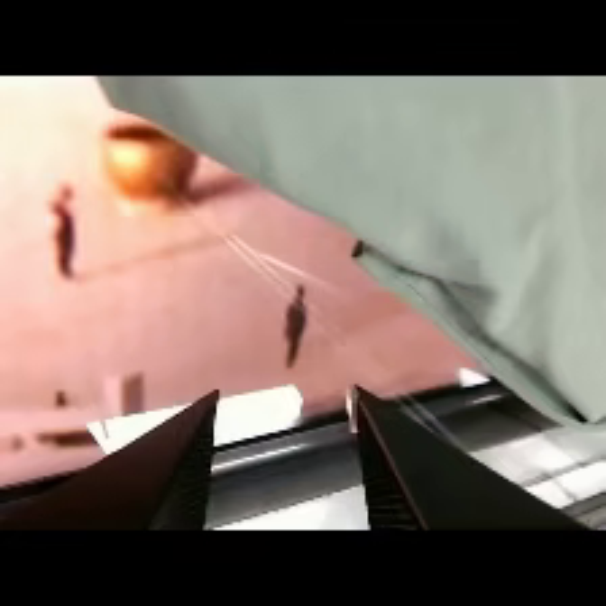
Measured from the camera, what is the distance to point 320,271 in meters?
0.255

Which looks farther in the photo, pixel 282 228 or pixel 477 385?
pixel 477 385

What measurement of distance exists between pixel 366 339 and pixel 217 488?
0.301 ft

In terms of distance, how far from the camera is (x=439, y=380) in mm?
323

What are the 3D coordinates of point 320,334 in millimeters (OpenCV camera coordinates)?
(16, 9, 273)

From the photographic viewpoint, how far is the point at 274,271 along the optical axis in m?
0.245

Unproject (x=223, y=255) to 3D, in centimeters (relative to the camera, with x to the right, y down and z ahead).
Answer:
(-2.1, -2.0, 23.1)

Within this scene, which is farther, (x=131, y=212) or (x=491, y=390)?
(x=491, y=390)

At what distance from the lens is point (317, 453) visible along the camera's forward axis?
0.996 feet

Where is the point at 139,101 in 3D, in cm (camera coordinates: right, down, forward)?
(-4.2, -6.3, 19.2)

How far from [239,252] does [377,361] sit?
0.097 metres

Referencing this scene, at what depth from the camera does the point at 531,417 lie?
37.4 cm

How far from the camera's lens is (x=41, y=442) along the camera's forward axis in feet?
0.773

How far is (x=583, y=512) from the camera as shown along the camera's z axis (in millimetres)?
464

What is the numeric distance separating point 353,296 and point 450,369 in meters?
0.083

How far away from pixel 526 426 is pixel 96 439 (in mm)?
248

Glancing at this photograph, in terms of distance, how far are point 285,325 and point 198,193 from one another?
0.071 m

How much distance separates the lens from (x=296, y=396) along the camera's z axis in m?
0.284

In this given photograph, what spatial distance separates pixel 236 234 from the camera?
0.229 meters

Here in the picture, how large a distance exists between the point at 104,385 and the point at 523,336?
199mm

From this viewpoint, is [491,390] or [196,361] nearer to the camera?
[196,361]
